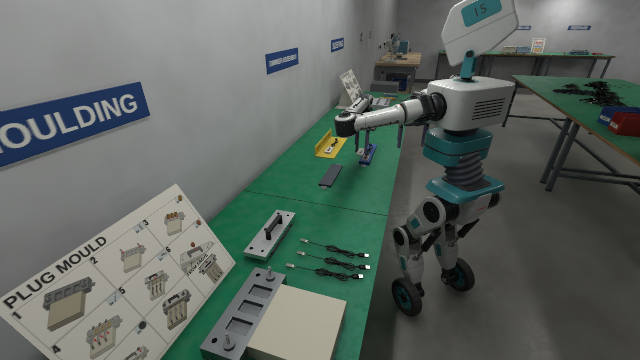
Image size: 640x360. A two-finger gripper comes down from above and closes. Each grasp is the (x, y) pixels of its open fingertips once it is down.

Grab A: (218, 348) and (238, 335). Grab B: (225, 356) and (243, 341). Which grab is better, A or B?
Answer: A

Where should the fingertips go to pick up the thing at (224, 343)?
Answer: [[220, 349], [236, 335]]

